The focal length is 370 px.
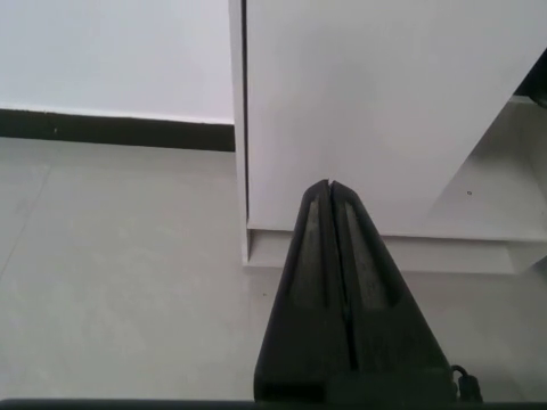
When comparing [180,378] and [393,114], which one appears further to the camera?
[180,378]

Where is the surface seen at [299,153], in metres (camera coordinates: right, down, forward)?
(0.024, -0.049, 0.352)

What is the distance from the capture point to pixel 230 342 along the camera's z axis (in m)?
0.499

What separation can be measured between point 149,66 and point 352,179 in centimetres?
35.7

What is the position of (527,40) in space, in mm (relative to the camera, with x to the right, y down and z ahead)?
(183, -119, 256)

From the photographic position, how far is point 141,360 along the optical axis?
0.480 metres

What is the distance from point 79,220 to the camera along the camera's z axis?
587 millimetres

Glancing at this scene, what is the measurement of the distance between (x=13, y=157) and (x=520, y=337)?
2.785 feet

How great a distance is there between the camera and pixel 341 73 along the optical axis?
28.3 centimetres

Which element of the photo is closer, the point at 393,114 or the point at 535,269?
the point at 393,114

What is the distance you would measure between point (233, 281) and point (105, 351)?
18.3 cm

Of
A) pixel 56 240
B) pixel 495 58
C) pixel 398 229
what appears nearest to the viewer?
pixel 495 58

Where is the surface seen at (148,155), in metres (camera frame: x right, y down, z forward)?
(-0.215, -0.085, 0.659)

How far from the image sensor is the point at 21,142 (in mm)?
659

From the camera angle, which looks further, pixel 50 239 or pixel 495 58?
pixel 50 239

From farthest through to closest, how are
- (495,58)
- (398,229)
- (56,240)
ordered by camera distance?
(56,240)
(398,229)
(495,58)

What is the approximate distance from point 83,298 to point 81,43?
0.350 metres

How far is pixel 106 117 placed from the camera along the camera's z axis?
2.042ft

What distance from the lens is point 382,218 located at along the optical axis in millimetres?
442

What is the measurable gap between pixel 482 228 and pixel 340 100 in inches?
12.10

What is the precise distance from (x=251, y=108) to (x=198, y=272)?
0.313 meters

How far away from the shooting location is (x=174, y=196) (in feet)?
2.032

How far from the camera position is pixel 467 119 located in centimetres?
31.5
